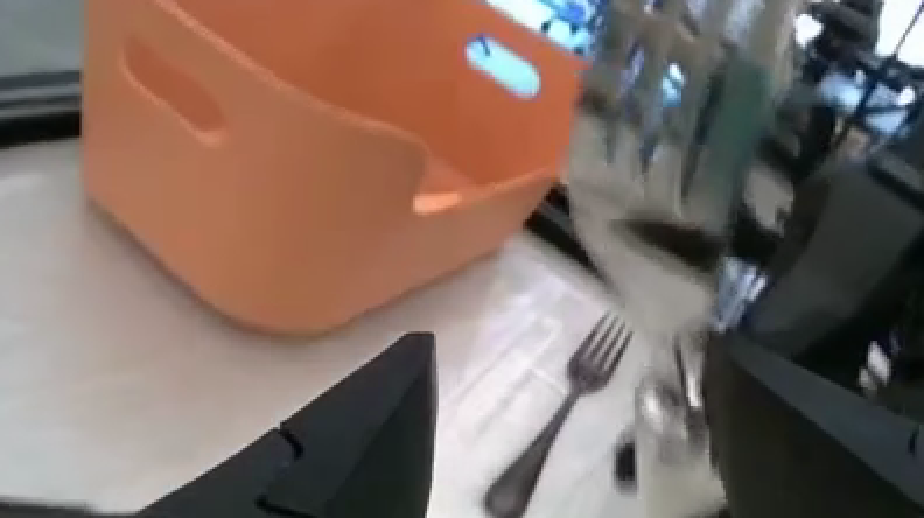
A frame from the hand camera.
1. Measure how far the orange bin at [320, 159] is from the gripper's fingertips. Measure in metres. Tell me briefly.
I'd put it at 0.188 m.
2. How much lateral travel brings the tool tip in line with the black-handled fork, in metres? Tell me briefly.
Around 0.046 m to the right.
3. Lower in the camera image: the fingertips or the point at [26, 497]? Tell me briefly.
In the camera image, the point at [26, 497] appears lower than the fingertips.
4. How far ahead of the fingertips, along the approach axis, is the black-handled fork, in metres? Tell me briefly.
Around 0.291 m to go.
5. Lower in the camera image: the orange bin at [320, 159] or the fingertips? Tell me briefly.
In the camera image, the fingertips appear lower than the orange bin at [320, 159].
